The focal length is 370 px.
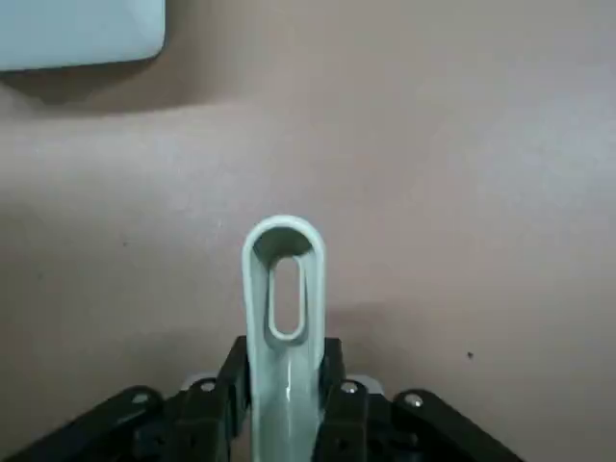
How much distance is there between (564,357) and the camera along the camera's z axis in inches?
8.91

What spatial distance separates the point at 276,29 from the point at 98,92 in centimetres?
13.7

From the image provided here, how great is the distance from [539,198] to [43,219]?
331mm

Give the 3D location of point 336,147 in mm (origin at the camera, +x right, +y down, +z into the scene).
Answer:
(18, -60, 255)

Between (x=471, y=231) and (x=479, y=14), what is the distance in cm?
16.4

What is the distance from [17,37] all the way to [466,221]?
0.30 m

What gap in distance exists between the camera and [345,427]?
84 millimetres

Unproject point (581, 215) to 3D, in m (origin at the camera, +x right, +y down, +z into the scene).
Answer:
(0.178, -0.014, 0.243)

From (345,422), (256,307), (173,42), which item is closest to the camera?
(345,422)

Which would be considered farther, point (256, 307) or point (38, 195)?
point (38, 195)

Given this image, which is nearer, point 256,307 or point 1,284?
point 256,307

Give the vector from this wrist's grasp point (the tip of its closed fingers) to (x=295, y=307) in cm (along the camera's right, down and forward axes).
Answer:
(0.0, -0.6, 7.9)

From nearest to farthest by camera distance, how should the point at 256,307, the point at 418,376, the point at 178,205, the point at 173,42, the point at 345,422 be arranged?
1. the point at 345,422
2. the point at 256,307
3. the point at 418,376
4. the point at 178,205
5. the point at 173,42

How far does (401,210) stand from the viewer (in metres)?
0.25

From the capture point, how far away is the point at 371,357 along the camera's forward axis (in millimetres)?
228

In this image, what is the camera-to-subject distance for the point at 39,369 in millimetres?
231

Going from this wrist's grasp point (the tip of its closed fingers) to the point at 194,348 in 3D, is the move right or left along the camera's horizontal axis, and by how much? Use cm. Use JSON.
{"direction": "left", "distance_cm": 6.3}

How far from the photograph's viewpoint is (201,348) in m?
0.23

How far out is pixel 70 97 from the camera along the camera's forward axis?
0.27 m

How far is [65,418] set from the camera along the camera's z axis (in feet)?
0.74

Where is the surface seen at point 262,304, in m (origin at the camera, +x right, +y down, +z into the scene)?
(-0.018, 0.026, 0.143)

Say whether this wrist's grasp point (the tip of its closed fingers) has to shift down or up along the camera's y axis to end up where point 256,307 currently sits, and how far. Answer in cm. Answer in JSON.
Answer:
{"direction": "up", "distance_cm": 2.4}

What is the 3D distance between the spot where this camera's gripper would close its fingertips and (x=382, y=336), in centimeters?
9.2

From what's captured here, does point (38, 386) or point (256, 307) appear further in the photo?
point (38, 386)

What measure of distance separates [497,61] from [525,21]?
0.04 m

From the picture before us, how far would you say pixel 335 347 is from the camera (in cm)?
13.9

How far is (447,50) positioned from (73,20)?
244 millimetres
